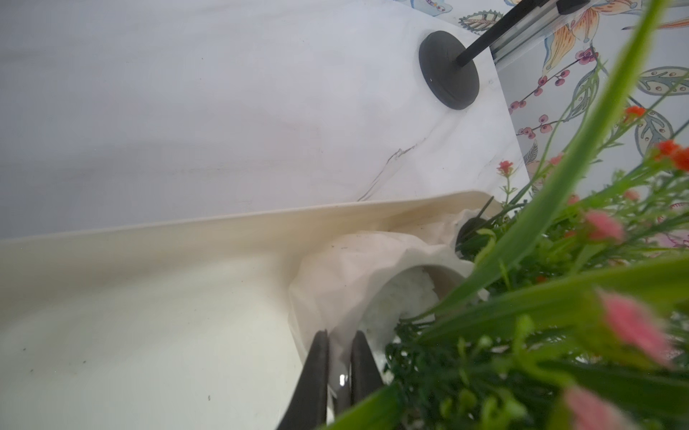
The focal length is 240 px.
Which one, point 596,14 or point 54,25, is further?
point 596,14

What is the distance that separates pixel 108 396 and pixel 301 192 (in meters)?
0.17

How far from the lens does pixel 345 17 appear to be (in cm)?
28.1

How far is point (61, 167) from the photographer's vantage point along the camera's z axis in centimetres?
14.4

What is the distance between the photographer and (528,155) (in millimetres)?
477

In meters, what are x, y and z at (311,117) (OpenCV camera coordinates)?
(-0.029, -0.084, 0.234)

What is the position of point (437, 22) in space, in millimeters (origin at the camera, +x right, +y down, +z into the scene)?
(148, -271, 373)

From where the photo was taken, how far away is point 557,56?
0.43 metres

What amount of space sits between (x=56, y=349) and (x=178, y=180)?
10.5 centimetres

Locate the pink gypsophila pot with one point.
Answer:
(336,283)

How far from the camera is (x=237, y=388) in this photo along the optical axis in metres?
0.16

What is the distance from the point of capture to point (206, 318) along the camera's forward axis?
0.16 metres

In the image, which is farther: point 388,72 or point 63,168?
point 388,72

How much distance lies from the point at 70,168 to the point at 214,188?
78 mm

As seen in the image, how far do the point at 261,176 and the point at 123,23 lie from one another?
140 mm

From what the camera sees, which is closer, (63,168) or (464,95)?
(63,168)

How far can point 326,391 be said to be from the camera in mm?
71

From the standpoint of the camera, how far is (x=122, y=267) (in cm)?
14.8
